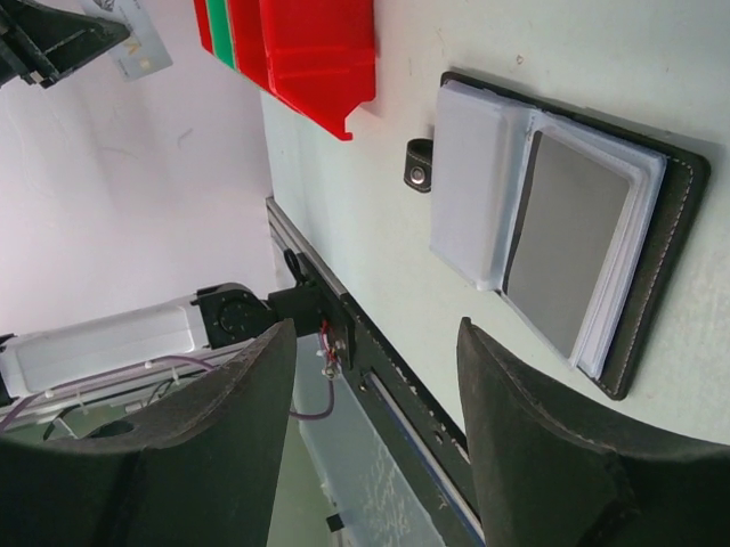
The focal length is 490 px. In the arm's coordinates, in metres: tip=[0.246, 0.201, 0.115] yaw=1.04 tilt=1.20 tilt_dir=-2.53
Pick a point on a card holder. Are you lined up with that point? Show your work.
Card holder: pixel (681, 218)
Going straight down, the gripper lands at: (609, 271)
Error right in the picture ≈ 0.017 m
Error up in the picture ≈ 0.028 m
Picture right, in the arm's axes = (cos(yaw), sin(yaw)) = (cos(1.04), sin(1.04)) = (0.506, 0.862)
Picture up, in the arm's axes = (-sin(yaw), cos(yaw)) = (-0.862, 0.506)
Move = error right · picture right + error up · picture up = 0.017 · (0.506, 0.862) + 0.028 · (-0.862, 0.506) = (-0.016, 0.029) m
Goal = tip + move = (0.246, 0.201) + (-0.016, 0.029) = (0.230, 0.230) m
Distance to move = √((-0.016)² + 0.029²) = 0.033 m
Lined up (within 0.02 m)? 0.033 ≥ 0.02, so no
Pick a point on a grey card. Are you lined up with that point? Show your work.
Grey card: pixel (567, 239)
Going straight down, the gripper lands at: (609, 271)
Error right in the picture ≈ -0.023 m
Error up in the picture ≈ 0.004 m
Picture right, in the arm's axes = (cos(yaw), sin(yaw)) = (cos(1.04), sin(1.04)) = (0.506, 0.862)
Picture up, in the arm's axes = (-sin(yaw), cos(yaw)) = (-0.862, 0.506)
Move = error right · picture right + error up · picture up = -0.023 · (0.506, 0.862) + 0.004 · (-0.862, 0.506) = (-0.015, -0.018) m
Goal = tip + move = (0.246, 0.201) + (-0.015, -0.018) = (0.231, 0.183) m
Distance to move = √((-0.015)² + (-0.018)²) = 0.023 m
Lined up (within 0.02 m)? 0.023 ≥ 0.02, so no
